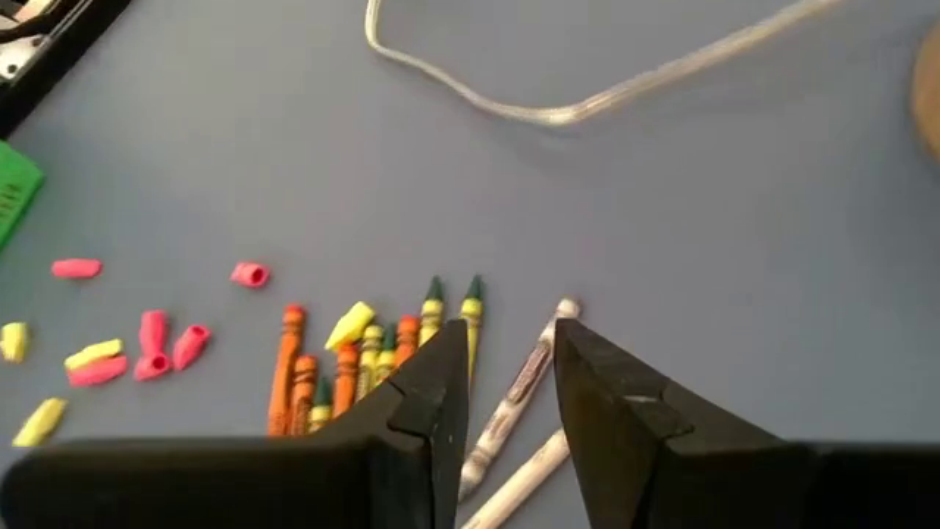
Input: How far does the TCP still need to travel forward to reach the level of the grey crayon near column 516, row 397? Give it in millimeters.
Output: The gripper's remaining advance to be level with the grey crayon near column 516, row 397 is 58mm.
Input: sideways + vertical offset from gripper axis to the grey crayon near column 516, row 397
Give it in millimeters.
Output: To center the grey crayon near column 516, row 397 on the tool axis, the gripper moves 7mm right and 58mm down.
